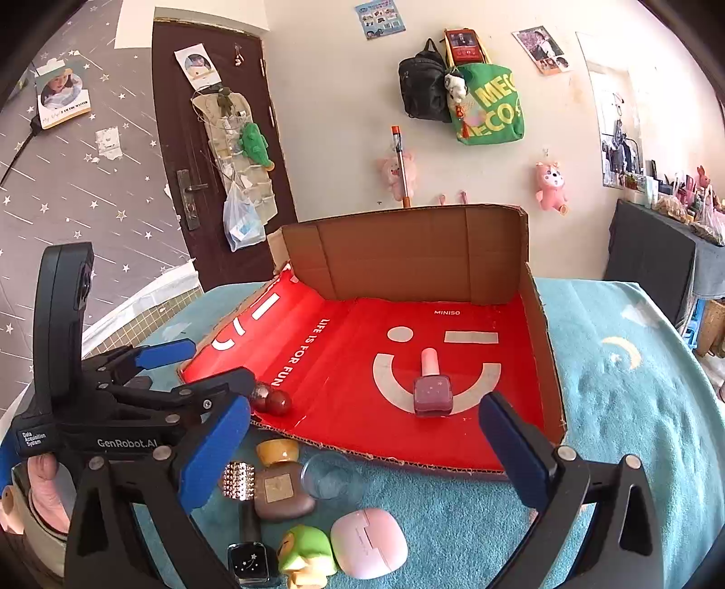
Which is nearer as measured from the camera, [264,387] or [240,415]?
[240,415]

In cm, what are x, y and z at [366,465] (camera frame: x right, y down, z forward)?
(0.2, 12.3, 20.3)

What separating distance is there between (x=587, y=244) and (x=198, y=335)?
1663mm

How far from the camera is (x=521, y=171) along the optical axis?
1.04 m

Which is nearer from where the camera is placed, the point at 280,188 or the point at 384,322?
the point at 384,322

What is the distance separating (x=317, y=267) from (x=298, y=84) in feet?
4.69

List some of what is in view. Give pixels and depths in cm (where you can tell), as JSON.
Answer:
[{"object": "clear cup", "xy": [328, 475]}, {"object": "pink case", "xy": [368, 547], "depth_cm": 12.4}, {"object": "black bottle", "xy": [252, 560]}]

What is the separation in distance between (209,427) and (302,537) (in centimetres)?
11.2

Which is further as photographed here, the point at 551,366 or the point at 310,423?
the point at 310,423

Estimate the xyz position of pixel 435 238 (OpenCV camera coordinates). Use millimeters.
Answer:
(93, -98, 340)

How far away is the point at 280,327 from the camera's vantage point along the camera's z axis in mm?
382

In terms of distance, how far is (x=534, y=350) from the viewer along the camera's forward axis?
0.749 ft

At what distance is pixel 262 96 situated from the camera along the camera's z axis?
1.15m

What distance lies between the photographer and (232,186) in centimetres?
106.2

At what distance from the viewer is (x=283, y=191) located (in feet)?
4.77

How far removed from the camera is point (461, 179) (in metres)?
1.18

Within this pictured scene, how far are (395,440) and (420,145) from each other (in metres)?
1.34

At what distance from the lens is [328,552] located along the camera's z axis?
0.12 meters
